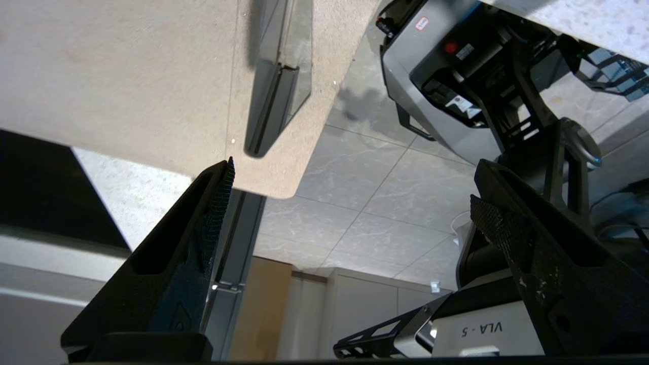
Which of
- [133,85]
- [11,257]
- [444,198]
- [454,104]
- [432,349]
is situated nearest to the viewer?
[133,85]

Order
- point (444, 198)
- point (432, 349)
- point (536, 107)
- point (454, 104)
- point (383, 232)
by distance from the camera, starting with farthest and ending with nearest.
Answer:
point (383, 232)
point (444, 198)
point (454, 104)
point (536, 107)
point (432, 349)

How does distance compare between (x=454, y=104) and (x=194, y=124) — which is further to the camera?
(x=454, y=104)

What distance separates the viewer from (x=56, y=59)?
218mm

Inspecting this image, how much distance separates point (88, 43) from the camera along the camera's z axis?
200 mm

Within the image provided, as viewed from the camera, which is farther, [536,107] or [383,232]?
[383,232]

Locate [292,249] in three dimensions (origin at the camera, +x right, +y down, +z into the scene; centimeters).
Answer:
(-23.4, 49.8, 242.4)

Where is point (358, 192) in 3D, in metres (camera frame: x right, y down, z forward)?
(0.182, 0.048, 1.703)

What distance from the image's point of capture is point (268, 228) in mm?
2218

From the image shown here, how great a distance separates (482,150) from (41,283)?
3.757 feet

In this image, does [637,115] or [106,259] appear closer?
[106,259]

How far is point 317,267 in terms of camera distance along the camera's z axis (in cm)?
263.5

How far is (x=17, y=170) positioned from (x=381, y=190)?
4.565 ft

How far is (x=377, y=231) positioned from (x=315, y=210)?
417 mm

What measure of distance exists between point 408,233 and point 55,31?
76.37 inches

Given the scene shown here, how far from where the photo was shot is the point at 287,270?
2.626m

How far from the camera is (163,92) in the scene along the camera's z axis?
217 millimetres

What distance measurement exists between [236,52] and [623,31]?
0.634ft

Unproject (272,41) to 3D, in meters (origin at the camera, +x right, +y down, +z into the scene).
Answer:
(-0.028, -0.078, 0.177)

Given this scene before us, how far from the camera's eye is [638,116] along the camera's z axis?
108.5 centimetres

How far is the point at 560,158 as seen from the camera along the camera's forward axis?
551mm

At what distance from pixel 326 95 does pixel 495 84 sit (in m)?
0.774

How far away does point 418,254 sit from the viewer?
2.169 meters
